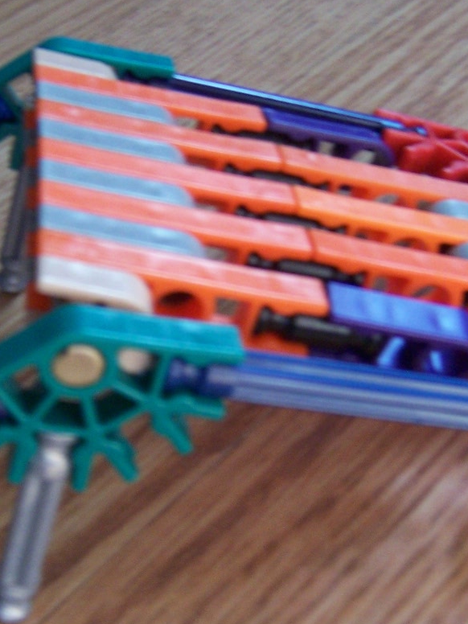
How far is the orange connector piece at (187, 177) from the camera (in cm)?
17.1
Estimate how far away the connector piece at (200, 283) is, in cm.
14.7
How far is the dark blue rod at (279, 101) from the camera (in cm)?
20.5
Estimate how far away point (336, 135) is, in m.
0.194
